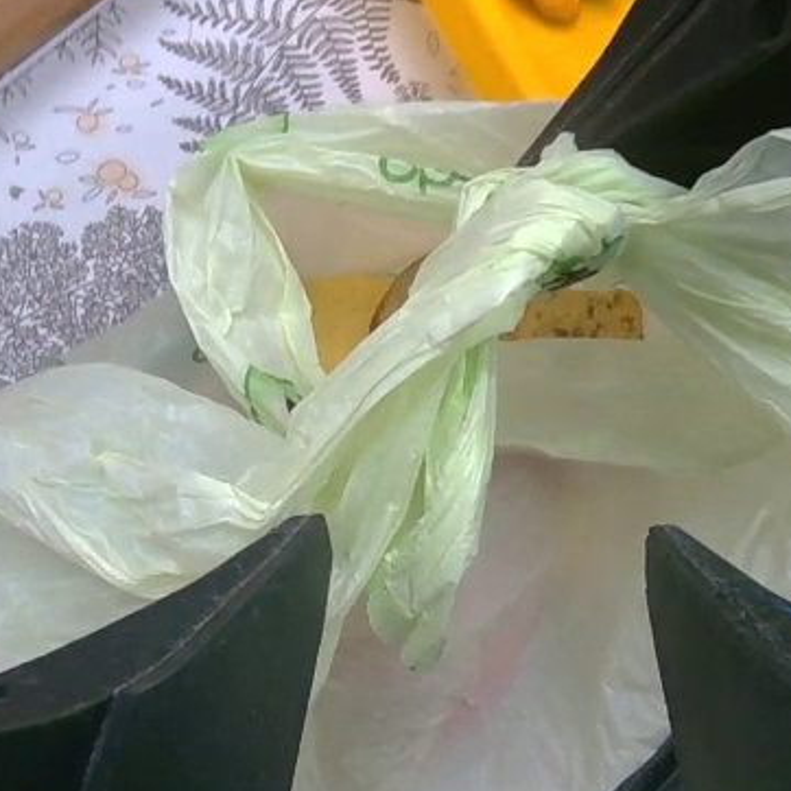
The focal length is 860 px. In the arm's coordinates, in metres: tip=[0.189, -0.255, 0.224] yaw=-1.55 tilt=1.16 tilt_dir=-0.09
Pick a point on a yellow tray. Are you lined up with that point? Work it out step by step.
Yellow tray: pixel (516, 57)
Going straight down, the gripper lands at: (475, 547)
Error right in the image ≈ 0.043 m
Error up in the image ≈ 0.213 m
Image right, in the arm's axes = (cos(yaw), sin(yaw)) = (cos(-1.55), sin(-1.55)) = (0.021, -1.000)
Image up, in the arm's axes = (-sin(yaw), cos(yaw)) = (1.000, 0.021)
Move = error right × image right + error up × image up = 0.043 × (0.021, -1.000) + 0.213 × (1.000, 0.021) = (0.214, -0.039) m
Target = tip + move = (0.189, -0.255) + (0.214, -0.039) = (0.403, -0.294) m
Length of the move = √(0.214² + (-0.039)²) = 0.218 m
Lined up (within 0.02 m)? 0.218 ≥ 0.02, so no
